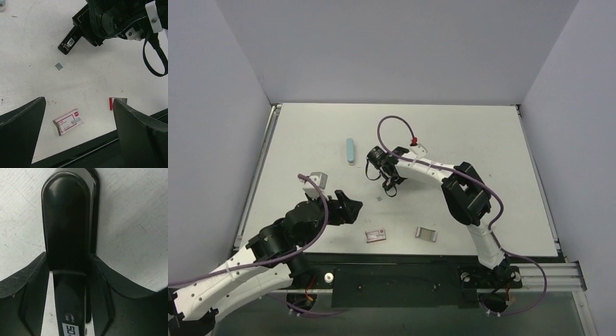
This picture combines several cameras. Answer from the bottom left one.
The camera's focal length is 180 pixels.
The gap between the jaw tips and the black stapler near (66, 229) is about 41 mm.
